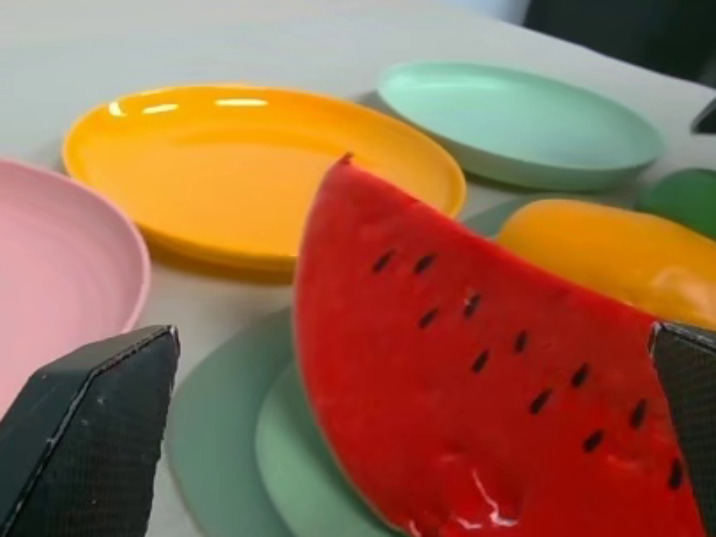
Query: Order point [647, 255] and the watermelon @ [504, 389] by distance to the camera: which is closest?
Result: watermelon @ [504, 389]
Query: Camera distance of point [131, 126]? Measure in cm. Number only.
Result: 37.2
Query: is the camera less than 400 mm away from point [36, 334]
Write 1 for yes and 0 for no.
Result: 1
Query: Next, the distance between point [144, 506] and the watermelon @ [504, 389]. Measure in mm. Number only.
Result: 100
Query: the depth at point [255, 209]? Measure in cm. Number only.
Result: 32.6
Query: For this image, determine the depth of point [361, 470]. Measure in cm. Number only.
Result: 18.1
